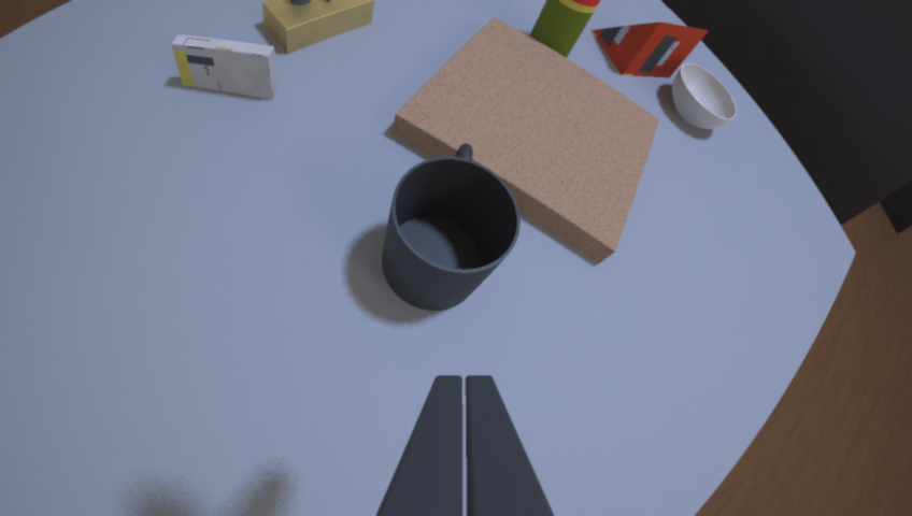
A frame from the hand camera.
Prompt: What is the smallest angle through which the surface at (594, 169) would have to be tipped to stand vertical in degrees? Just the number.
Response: 90

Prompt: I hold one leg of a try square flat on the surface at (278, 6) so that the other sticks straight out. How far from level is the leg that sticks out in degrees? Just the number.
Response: 90

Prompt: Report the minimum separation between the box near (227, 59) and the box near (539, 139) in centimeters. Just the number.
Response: 11.9

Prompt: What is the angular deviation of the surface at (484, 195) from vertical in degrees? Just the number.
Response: 1

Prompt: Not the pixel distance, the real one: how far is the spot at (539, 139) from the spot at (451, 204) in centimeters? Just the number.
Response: 11.7

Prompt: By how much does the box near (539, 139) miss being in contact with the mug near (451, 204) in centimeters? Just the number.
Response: 1.7

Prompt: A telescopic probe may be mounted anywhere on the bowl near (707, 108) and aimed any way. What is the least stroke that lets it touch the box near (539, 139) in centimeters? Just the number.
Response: 6.8

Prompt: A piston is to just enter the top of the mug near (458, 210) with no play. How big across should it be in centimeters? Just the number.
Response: 7.9

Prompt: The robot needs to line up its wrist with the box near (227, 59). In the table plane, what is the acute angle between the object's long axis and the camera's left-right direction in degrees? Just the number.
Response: 7

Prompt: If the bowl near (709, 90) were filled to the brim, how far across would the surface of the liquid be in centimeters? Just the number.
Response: 9.2

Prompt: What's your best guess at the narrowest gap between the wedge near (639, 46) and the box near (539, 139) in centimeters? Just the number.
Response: 7.8

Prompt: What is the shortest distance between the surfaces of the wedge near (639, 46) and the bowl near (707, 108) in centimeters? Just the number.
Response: 1.5

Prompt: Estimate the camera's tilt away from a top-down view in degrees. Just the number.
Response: 27

